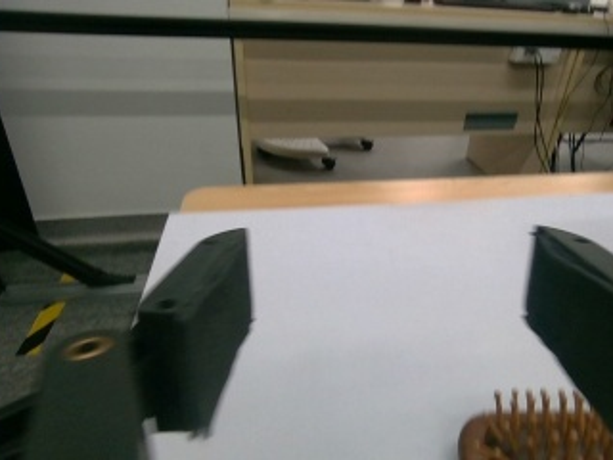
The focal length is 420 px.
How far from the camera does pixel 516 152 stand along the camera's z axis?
1.722 metres

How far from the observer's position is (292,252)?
33.1 cm

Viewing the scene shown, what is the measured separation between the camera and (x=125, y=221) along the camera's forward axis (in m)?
1.485

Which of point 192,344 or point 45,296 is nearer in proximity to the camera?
point 192,344

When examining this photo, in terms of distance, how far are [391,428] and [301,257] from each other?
15.2cm

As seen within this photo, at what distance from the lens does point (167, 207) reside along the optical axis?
1.487 m

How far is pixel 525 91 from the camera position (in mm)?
1429

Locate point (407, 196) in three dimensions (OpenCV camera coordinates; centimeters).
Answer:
(11.3, -3.7, 45.6)

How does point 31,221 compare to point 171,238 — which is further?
point 31,221

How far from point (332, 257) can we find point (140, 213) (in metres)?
1.301

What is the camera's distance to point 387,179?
6.262 ft

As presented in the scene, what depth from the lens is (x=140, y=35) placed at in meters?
0.942

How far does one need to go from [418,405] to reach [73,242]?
1538 millimetres

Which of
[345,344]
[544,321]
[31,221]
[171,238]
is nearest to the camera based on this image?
[544,321]

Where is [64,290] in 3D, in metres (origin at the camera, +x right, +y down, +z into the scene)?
(-0.706, 0.177, 1.289)

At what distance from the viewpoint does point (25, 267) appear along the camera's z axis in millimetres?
1372

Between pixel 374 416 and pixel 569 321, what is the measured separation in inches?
5.79

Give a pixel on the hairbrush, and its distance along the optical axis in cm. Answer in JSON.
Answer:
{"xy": [554, 432], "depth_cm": 17.3}
